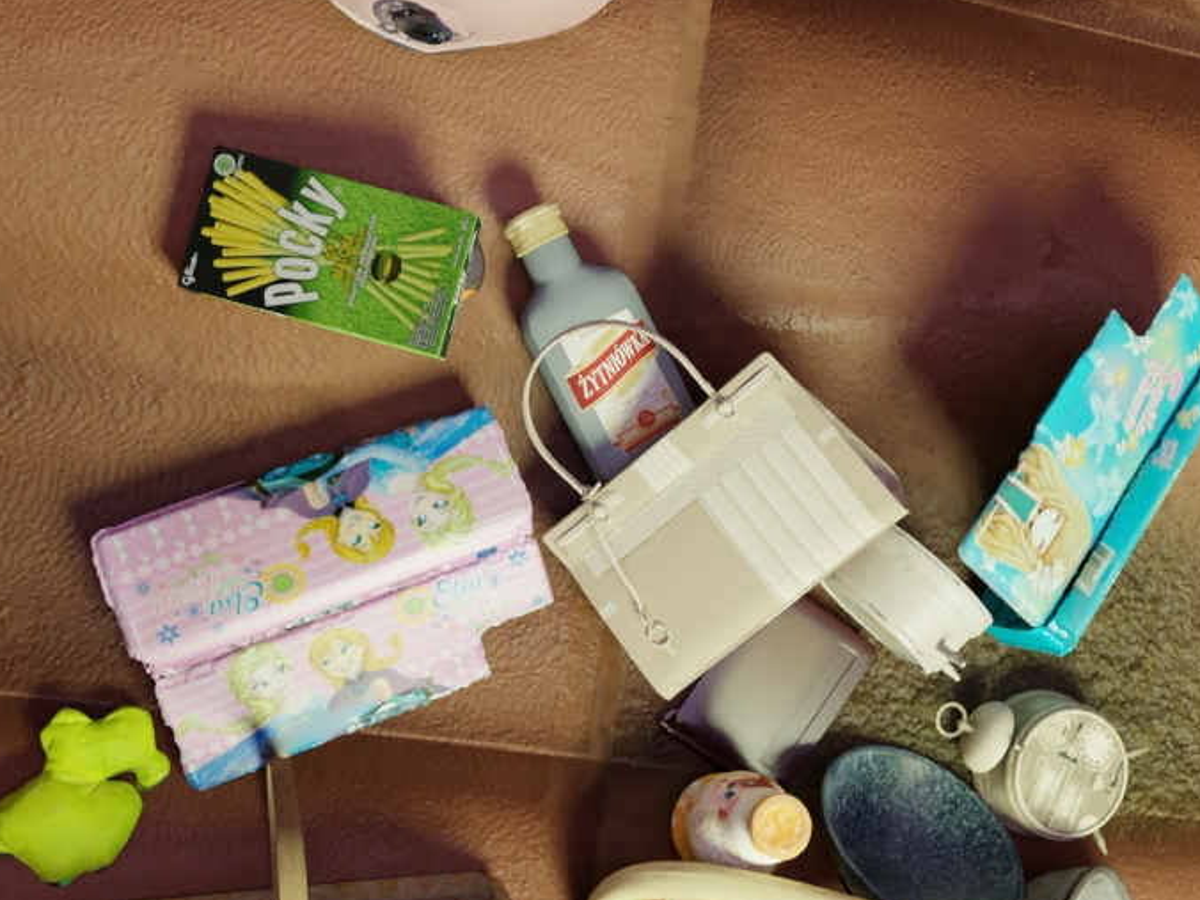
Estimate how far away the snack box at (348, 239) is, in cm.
89.5
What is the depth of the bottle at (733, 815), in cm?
93.3
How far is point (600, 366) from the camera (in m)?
0.924
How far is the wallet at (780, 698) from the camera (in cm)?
99.0
